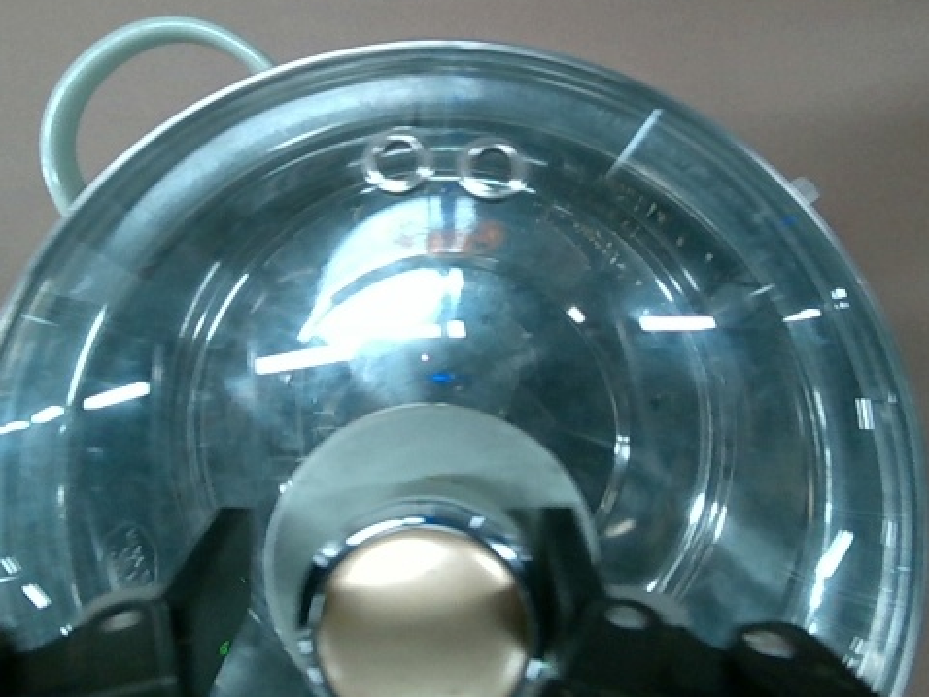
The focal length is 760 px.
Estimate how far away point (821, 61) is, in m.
0.315
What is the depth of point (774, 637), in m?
0.104
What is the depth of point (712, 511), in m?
0.199
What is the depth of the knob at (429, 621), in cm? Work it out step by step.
Physical size ~ 3.7 cm
Endpoints: (317, 621), (533, 621)
Size in the image = 533 - 317 = 216 px
Distance from the camera = focal length * physical size / size in the image = 760 * 3.7 / 216 = 13.0 cm
